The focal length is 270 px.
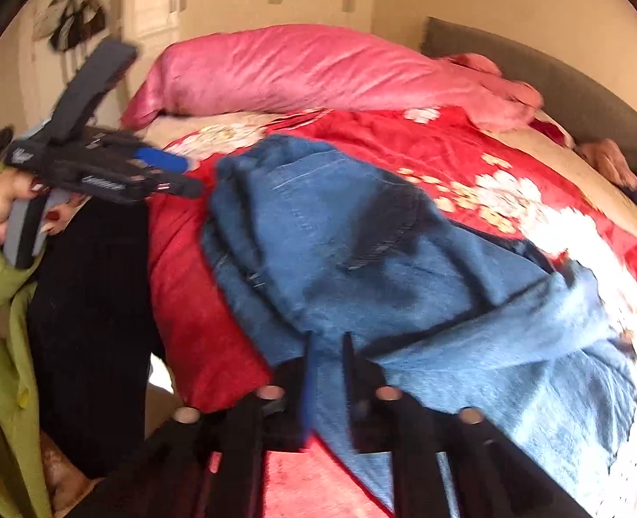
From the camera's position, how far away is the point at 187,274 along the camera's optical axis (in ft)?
0.69

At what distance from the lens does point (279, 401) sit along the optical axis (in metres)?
0.07

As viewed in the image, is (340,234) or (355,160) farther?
(355,160)

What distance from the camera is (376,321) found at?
15.4 cm

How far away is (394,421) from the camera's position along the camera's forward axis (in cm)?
6.3

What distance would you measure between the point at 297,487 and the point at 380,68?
2.226 ft

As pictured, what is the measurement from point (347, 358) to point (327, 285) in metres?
0.09

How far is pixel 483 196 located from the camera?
28.9 centimetres

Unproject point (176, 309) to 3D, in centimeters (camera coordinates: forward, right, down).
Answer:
(20.1, -11.9, 4.1)

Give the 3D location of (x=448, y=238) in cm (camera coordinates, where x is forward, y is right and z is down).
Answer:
(16.2, 8.5, -1.4)

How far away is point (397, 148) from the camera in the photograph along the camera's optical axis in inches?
14.43

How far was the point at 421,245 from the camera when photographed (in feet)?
0.56

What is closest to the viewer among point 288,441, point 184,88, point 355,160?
point 288,441

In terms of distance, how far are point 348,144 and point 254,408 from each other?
386mm

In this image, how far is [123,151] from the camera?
0.19 meters

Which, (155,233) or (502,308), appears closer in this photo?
(502,308)

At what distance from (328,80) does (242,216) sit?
1.441ft

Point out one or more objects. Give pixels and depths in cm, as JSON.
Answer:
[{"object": "pants", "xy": [353, 247], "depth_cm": 19.1}]
